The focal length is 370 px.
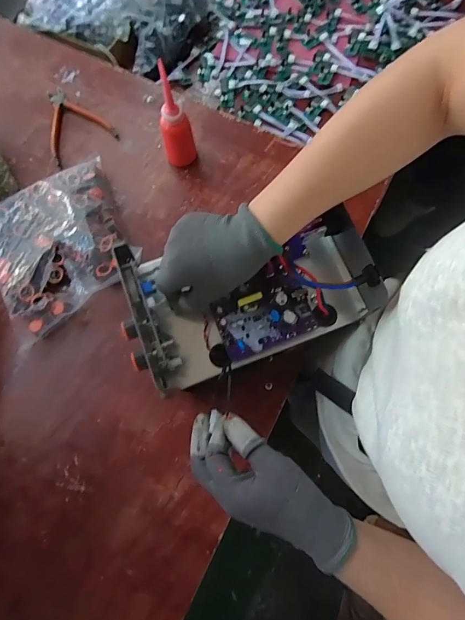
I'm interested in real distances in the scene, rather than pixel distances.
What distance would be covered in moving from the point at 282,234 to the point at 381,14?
71.0 centimetres

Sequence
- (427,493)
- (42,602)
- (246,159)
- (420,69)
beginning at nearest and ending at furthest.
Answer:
(427,493) < (420,69) < (42,602) < (246,159)

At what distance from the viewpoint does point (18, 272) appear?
1.714 feet

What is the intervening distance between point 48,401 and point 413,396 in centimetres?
46.9

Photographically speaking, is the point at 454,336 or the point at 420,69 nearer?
the point at 454,336

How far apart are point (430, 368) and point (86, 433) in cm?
44.8

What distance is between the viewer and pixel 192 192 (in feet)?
1.934

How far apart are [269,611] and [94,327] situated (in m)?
1.091

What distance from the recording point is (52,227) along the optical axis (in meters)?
0.522

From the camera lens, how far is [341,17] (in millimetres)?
754

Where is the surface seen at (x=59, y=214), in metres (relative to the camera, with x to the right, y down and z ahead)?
(-0.244, -0.135, 0.528)

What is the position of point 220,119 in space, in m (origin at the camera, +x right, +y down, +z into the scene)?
(-0.021, -0.313, 0.614)

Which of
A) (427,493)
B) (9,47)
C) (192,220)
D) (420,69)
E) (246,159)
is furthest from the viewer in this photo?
(9,47)

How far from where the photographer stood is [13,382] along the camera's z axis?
521 mm

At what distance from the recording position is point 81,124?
24.62 inches

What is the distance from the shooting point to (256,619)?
43.69 inches

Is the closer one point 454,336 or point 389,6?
point 454,336

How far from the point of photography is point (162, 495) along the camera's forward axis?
19.11 inches

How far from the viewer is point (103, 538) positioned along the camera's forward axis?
0.478 metres

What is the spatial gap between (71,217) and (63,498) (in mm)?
377

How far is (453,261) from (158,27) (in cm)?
74.5

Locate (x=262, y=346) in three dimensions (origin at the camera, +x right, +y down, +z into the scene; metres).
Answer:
(0.031, 0.038, 0.388)

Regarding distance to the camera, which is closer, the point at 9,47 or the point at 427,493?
the point at 427,493
